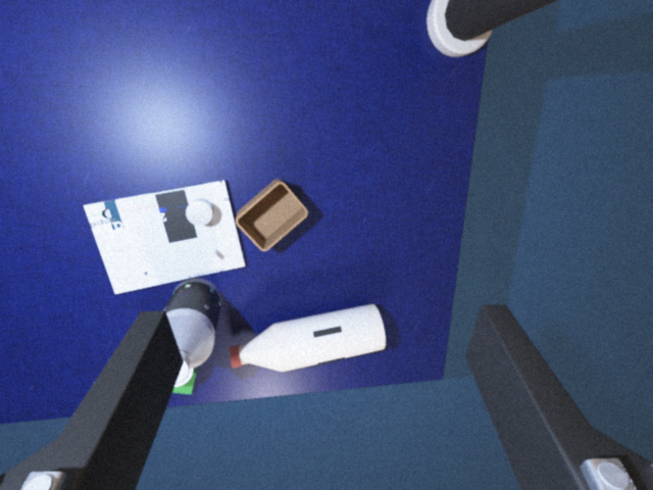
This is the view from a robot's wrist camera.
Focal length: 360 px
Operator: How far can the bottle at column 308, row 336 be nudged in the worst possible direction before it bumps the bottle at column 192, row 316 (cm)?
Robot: 4.0
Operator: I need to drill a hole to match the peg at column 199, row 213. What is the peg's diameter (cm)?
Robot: 3.1
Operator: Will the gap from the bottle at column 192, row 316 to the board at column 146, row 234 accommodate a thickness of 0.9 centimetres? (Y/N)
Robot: N.
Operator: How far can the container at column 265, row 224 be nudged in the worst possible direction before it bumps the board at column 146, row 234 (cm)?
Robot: 0.5
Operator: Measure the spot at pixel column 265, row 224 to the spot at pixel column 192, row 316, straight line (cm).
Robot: 16.6
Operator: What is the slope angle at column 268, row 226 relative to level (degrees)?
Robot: 1
